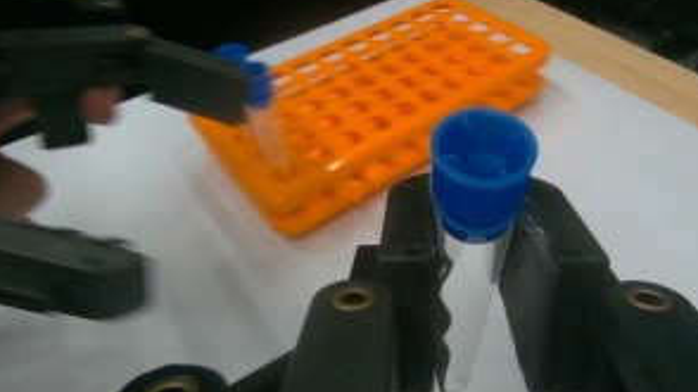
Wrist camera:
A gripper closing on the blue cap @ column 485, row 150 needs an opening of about 14 millimetres.
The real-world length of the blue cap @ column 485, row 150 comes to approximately 21 millimetres.
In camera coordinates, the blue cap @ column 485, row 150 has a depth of 84 millimetres.
